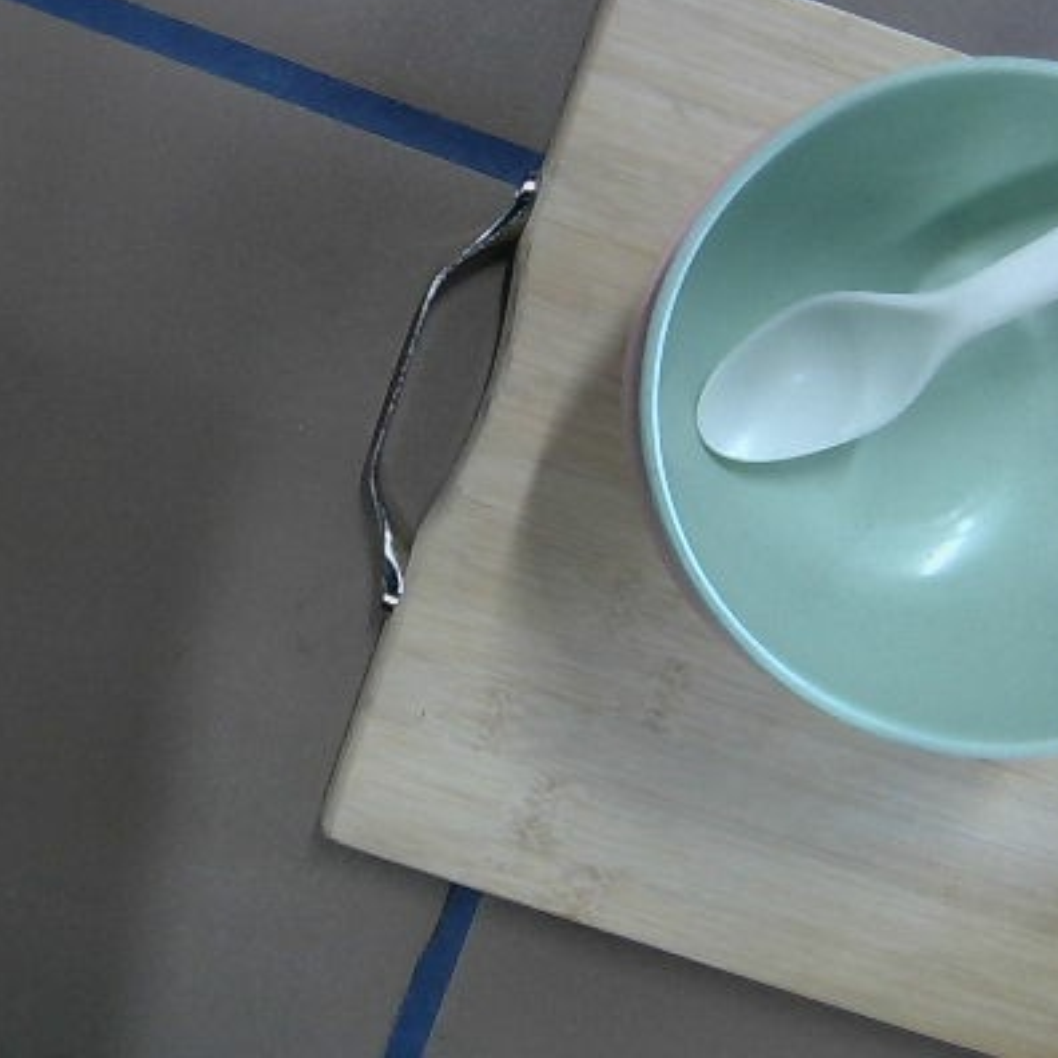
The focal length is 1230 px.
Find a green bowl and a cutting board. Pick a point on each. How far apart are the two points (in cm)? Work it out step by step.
Green bowl: pixel (984, 578), depth ≈ 28.2 cm
Cutting board: pixel (567, 749), depth ≈ 31.4 cm
Offset across the image ≈ 10.2 cm
Depth offset = 31.4 - 28.2 = 3.2 cm
Straight-line distance = √(offset across the image² + depth offset²) = √(10.2² + 3.2²) = 10.7 cm
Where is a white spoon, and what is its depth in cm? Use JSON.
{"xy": [840, 362], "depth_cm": 27.4}
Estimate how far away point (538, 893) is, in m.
0.316
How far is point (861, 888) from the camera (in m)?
0.318
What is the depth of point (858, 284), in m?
0.290
